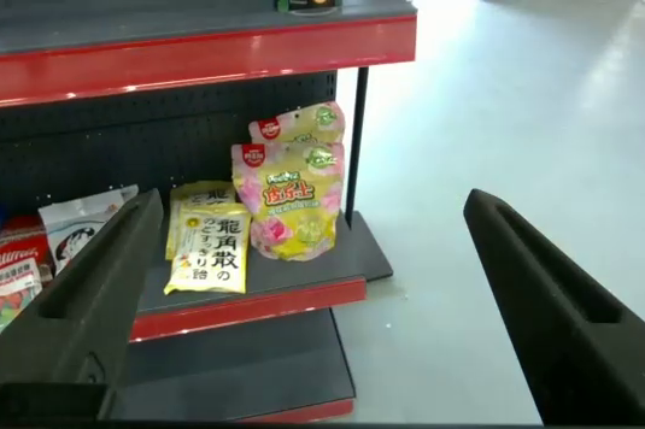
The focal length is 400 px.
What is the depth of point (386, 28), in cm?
35.6
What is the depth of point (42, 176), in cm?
74.9
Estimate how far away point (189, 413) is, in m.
0.91
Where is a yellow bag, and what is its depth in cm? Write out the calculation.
Position in the image: (213, 227)
Endpoints: (177, 247), (246, 251)
Size in the image = sqrt((246 - 177)**2 + (251 - 247)**2) = 69 px
Physical size ~ 12.0 cm
Distance = focal length * physical size / size in the image = 400 * 12.0 / 69 = 69.6 cm
